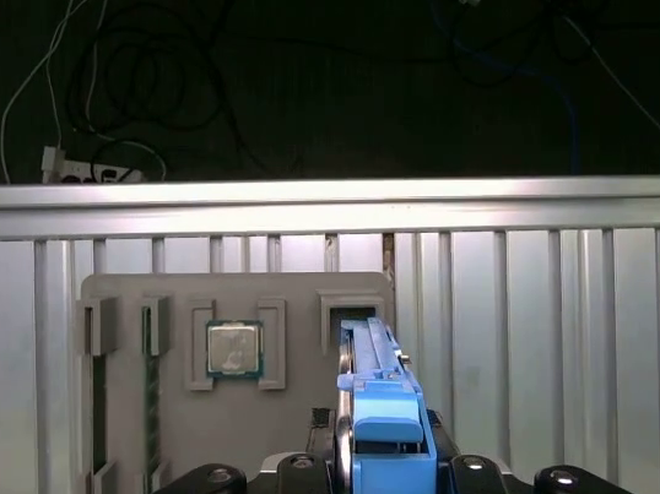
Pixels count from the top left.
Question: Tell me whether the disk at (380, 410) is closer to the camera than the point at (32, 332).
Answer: Yes

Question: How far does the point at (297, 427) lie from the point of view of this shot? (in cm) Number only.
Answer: 32.9

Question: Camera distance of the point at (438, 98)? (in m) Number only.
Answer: 1.175

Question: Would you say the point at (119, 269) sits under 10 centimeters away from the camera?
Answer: No

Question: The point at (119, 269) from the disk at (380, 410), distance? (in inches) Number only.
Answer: 10.4

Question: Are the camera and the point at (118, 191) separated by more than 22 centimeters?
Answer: Yes

